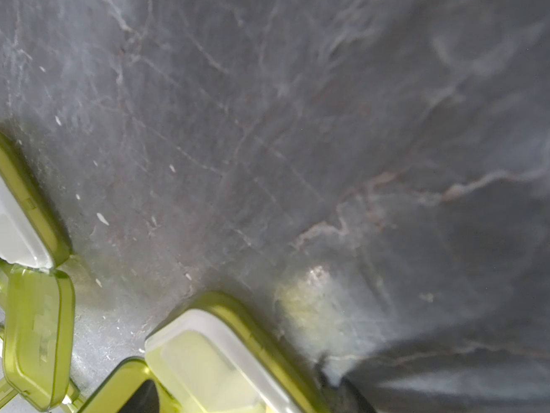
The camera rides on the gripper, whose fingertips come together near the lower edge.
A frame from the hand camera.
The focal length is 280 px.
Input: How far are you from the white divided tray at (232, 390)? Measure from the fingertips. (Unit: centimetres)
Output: 1.0
